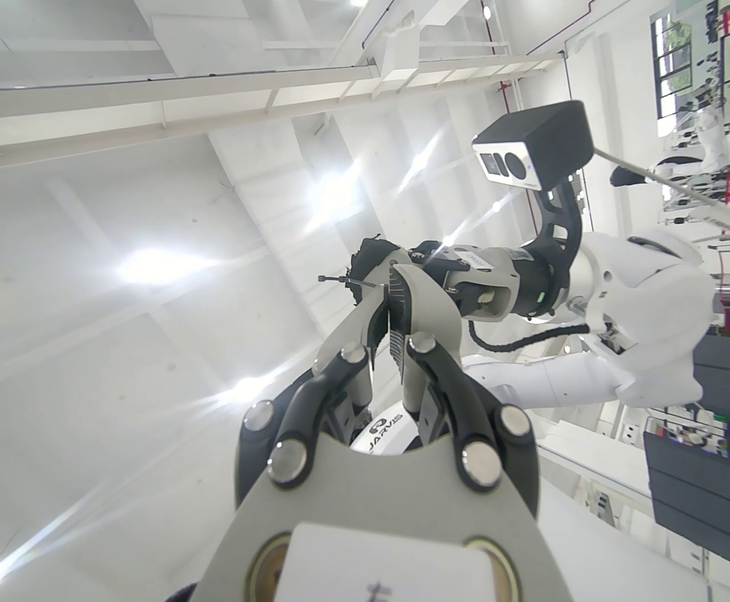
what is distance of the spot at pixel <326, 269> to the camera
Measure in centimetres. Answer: 278.4 centimetres
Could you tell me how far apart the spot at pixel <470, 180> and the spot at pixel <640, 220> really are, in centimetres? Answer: 319.0 centimetres
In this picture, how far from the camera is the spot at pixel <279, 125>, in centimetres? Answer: 245.0 centimetres
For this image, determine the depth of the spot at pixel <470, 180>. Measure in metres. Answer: 4.367 metres
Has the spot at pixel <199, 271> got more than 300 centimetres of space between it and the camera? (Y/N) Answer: N
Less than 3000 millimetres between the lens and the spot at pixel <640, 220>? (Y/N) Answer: N
